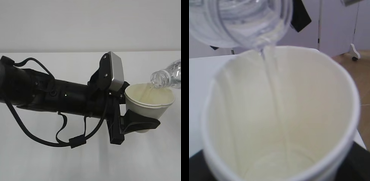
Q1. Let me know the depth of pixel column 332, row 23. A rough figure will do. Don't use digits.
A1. One hundred seventy-five centimetres

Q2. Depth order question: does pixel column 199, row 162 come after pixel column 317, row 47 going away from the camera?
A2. No

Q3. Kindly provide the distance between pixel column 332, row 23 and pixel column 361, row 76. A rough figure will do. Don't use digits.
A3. Fifty-seven centimetres

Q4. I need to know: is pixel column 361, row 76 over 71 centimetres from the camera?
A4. Yes

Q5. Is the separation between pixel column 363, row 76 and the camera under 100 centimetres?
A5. No

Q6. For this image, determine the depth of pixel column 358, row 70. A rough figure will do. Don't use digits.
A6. One hundred eighty-two centimetres

